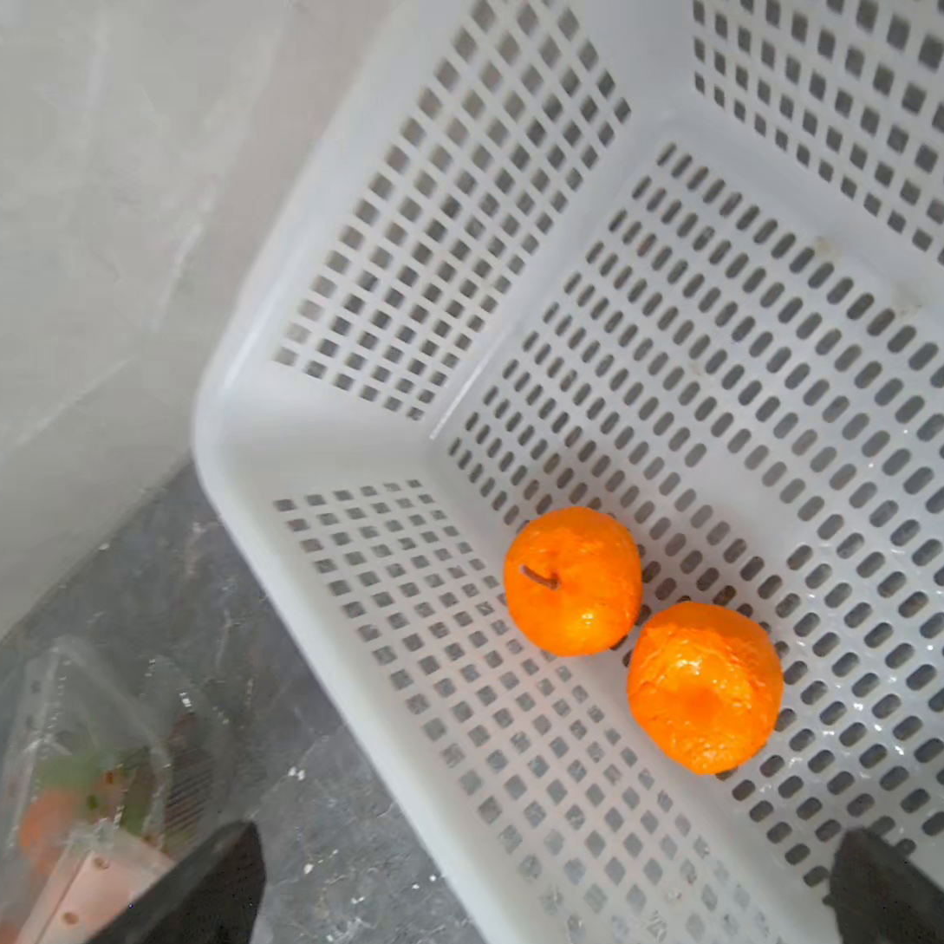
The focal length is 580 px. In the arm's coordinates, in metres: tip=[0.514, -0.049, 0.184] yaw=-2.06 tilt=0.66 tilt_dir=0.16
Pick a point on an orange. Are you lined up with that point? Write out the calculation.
Orange: at (703, 684)
Spot straight below the gripper: (705, 692)
Error right in the image ≈ 0.000 m
Error up in the image ≈ 0.002 m
Image right, in the arm's axes = (cos(yaw), sin(yaw)) = (cos(-2.06), sin(-2.06)) = (-0.470, -0.883)
Image up, in the arm's axes = (-sin(yaw), cos(yaw)) = (0.883, -0.470)
Move = error right × image right + error up × image up = 0.000 × (-0.470, -0.883) + 0.002 × (0.883, -0.470) = (0.002, -0.001) m
Goal = tip + move = (0.514, -0.049) + (0.002, -0.001) = (0.516, -0.050) m
Length of the move = √(0.002² + (-0.001)²) = 0.002 m
Lined up (within 0.02 m)? 0.002 < 0.02, so yes
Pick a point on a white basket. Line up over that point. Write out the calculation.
White basket: at (934, 301)
Spot straight below the gripper: (705, 692)
Error right in the image ≈ 0.077 m
Error up in the image ≈ 0.133 m
Image right, in the arm's axes = (cos(yaw), sin(yaw)) = (cos(-2.06), sin(-2.06)) = (-0.470, -0.883)
Image up, in the arm's axes = (-sin(yaw), cos(yaw)) = (0.883, -0.470)
Move = error right × image right + error up × image up = 0.077 × (-0.470, -0.883) + 0.133 × (0.883, -0.470) = (0.081, -0.131) m
Goal = tip + move = (0.514, -0.049) + (0.081, -0.131) = (0.595, -0.180) m
Length of the move = √(0.081² + (-0.131)²) = 0.154 m
Lined up before moving (within 0.02 m)? 0.154 ≥ 0.02, so no
